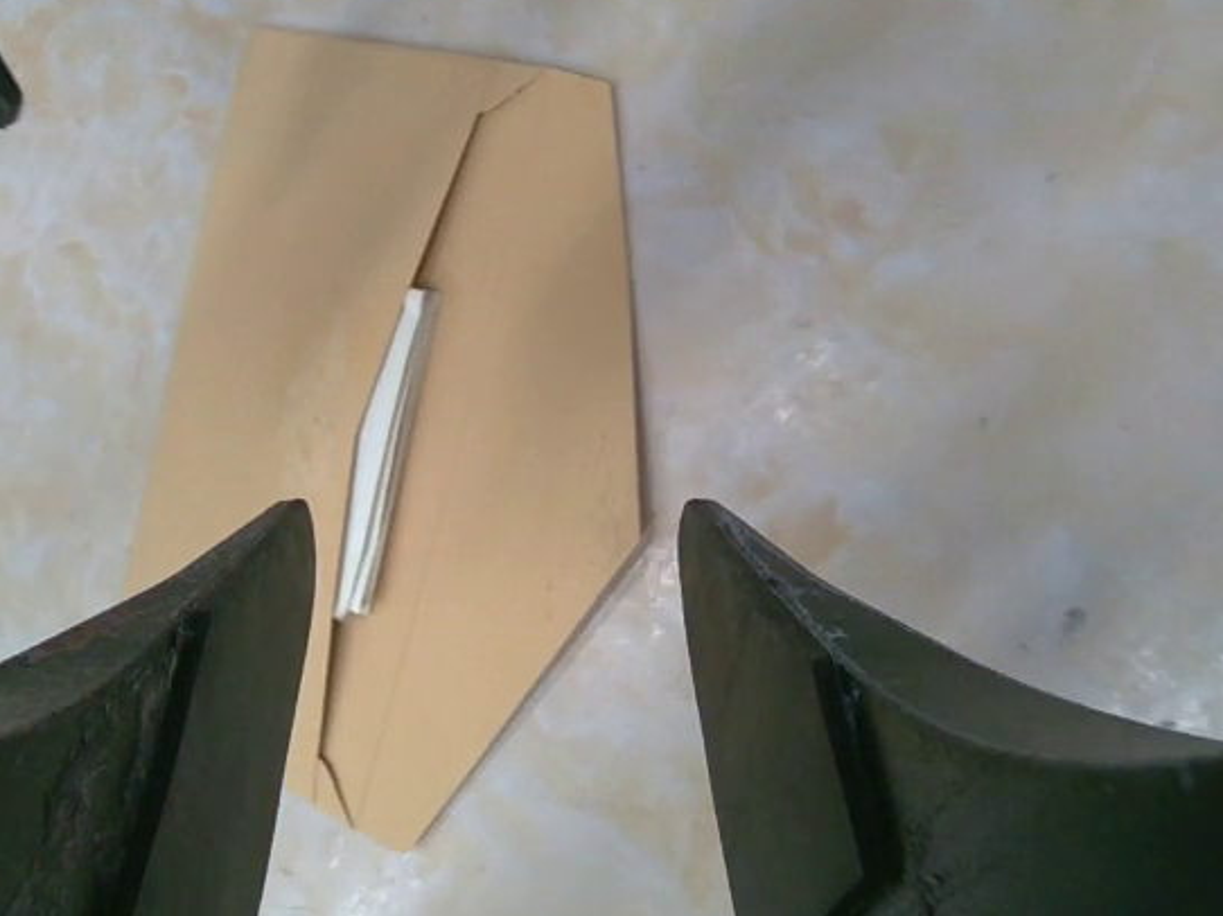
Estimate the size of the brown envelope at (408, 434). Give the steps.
Actual span ~ 22.0 cm
Endpoints: (331, 810), (485, 59)
Apparent span = sqrt((485 - 331)**2 + (810 - 59)**2) = 767 px
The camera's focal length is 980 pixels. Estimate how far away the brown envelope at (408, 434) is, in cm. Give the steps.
Distance from the camera = focal length * actual span / apparent span = 980 * 22.0 / 767 = 28.1 cm
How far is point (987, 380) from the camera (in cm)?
21.1
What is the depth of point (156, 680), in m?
0.082
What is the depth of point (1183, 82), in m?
0.196
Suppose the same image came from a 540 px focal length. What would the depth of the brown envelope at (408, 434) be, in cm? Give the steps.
Distance from the camera = focal length * actual span / apparent span = 540 * 22.0 / 767 = 15.5 cm
